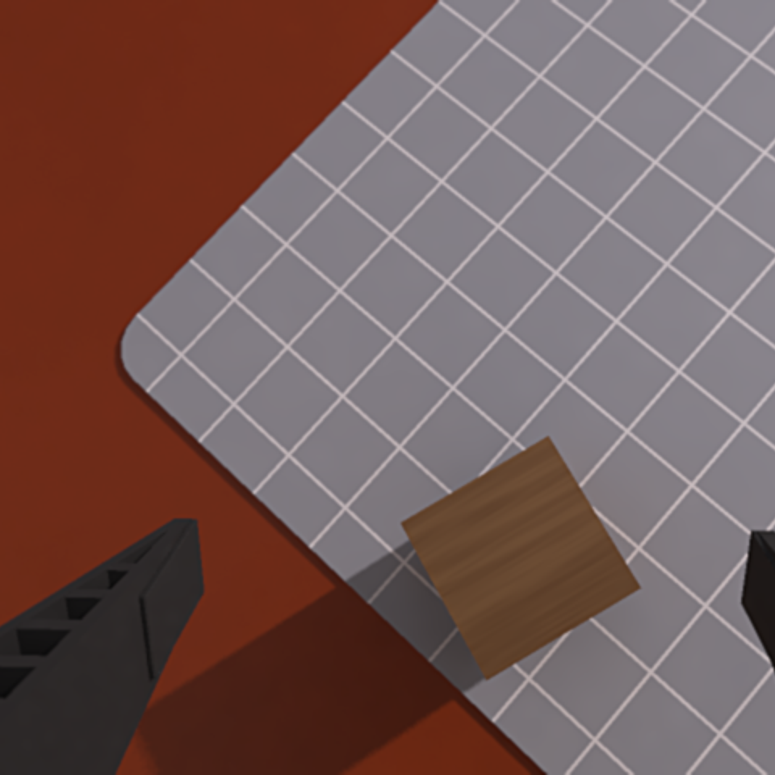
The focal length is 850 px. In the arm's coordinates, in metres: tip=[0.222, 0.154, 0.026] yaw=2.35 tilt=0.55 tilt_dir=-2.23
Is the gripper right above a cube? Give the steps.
Cube: at (519, 557)
Spot straight below the gripper: (477, 561)
Error right in the picture ≈ 0.008 m
Error up in the picture ≈ 0.001 m
Picture right, in the arm's axes = (cos(yaw), sin(yaw)) = (cos(2.35), sin(2.35)) = (-0.703, 0.711)
Picture up, in the arm's axes = (-sin(yaw), cos(yaw)) = (-0.711, -0.703)
Move = error right * picture right + error up * picture up = 0.008 * (-0.703, 0.711) + 0.001 * (-0.711, -0.703) = (-0.006, 0.005) m
Target = tip + move = (0.222, 0.154) + (-0.006, 0.005) = (0.216, 0.159) m
Length of the move = sqrt((-0.006)^2 + 0.005^2) = 0.008 m
Lined up (within 0.02 m)? 0.008 < 0.02, so yes
